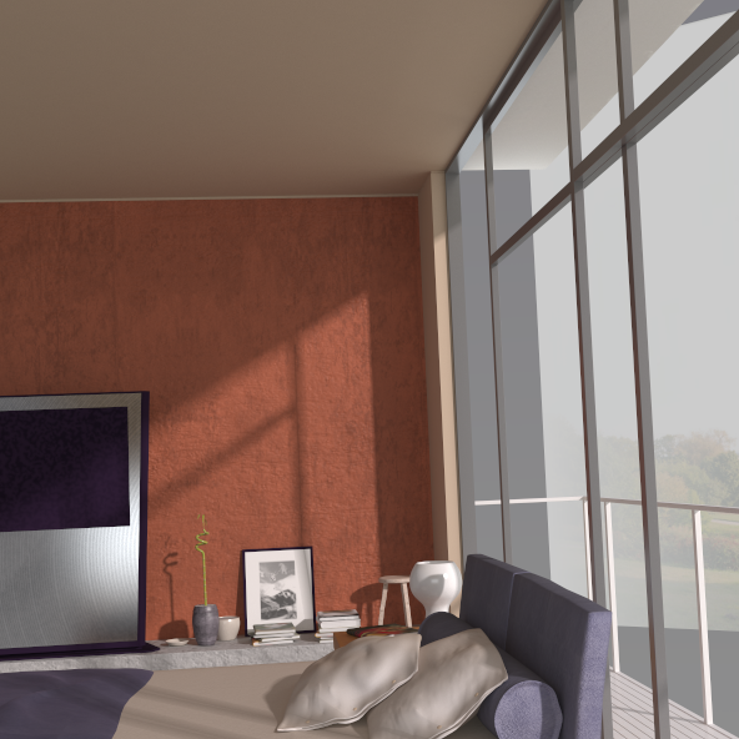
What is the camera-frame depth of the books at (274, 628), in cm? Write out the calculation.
Edges: (253, 628), (295, 628)
True span parallel to the image plane ≈ 26.4 cm
Span in pixels = 295 - 253 = 42 px
Focal length ≈ 1110 px
Distance = focal length * true span / span in pixels = 1110 * 26.4 / 42 = 697.7 cm
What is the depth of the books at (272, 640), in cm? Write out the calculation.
Edges: (252, 639), (298, 636)
True span parallel to the image plane ≈ 28.6 cm
Span in pixels = sqrt((298 - 252)^2 + (639 - 636)^2) = 46 px
Distance = focal length * true span / span in pixels = 1110 * 28.6 / 46 = 690.1 cm
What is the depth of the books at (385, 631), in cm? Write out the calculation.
Edges: (347, 635), (417, 628)
True span parallel to the image plane ≈ 31.3 cm
Span in pixels = sqrt((417 - 347)^2 + (635 - 628)^2) = 70 px
Distance = focal length * true span / span in pixels = 1110 * 31.3 / 70 = 496.3 cm
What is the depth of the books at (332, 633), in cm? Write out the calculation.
Edges: (319, 626), (345, 631)
True span parallel to the image plane ≈ 16.1 cm
Span in pixels = sqrt((345 - 319)^2 + (631 - 626)^2) = 26 px
Distance = focal length * true span / span in pixels = 1110 * 16.1 / 26 = 687.3 cm
